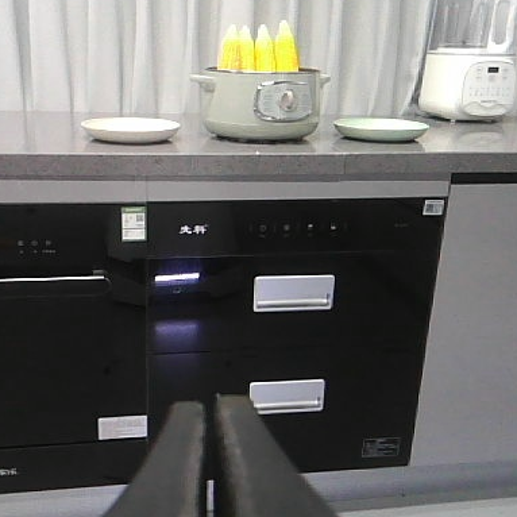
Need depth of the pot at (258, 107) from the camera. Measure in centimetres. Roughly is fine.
128
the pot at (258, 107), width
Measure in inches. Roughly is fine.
5
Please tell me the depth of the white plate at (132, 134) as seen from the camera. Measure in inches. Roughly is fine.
50
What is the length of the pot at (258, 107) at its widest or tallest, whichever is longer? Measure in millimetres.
235
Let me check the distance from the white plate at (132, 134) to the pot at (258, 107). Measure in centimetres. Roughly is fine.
24
